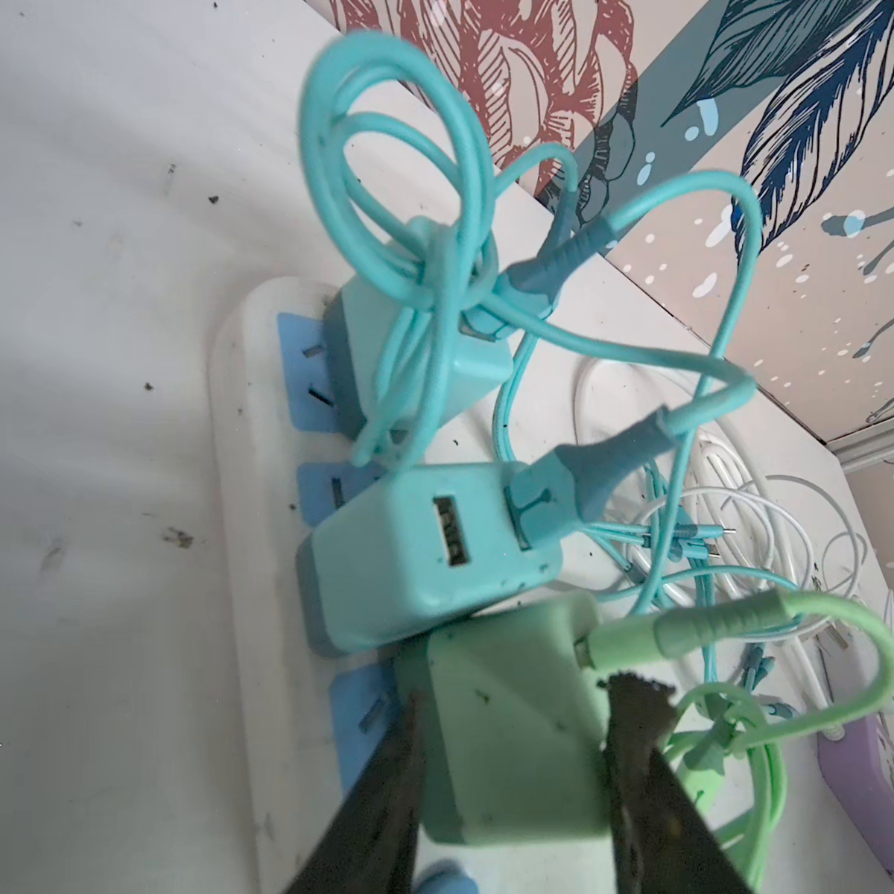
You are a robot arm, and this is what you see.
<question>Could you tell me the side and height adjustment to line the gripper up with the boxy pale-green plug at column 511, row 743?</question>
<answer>0.1 cm right and 0.7 cm down, roughly.</answer>
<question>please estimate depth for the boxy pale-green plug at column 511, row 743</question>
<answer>I'd estimate 9.8 cm.</answer>
